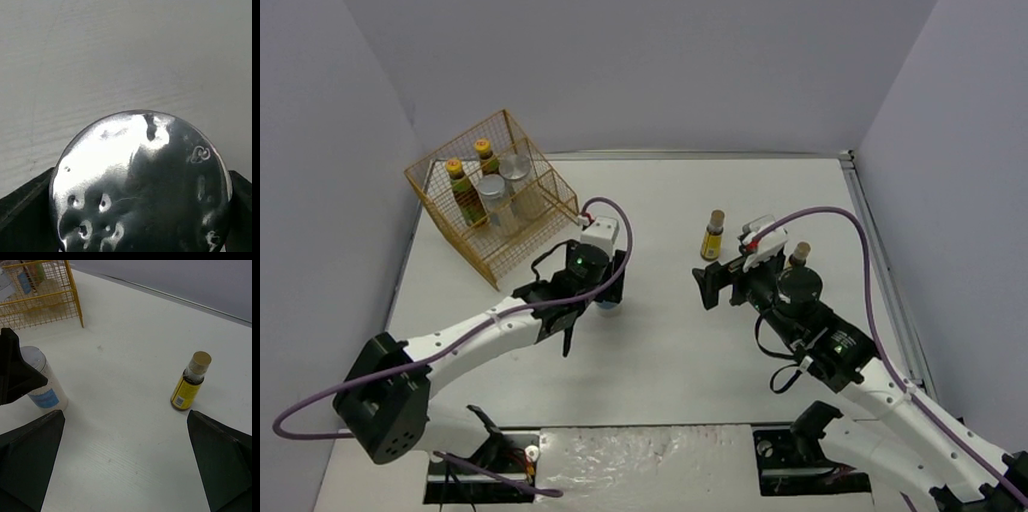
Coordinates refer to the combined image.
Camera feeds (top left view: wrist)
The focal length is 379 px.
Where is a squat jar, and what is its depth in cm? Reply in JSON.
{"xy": [140, 206], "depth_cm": 10.8}
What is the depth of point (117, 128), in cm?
11.3
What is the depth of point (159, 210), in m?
0.108
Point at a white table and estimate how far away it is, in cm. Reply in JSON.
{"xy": [239, 42], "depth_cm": 27.3}
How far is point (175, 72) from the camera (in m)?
0.269
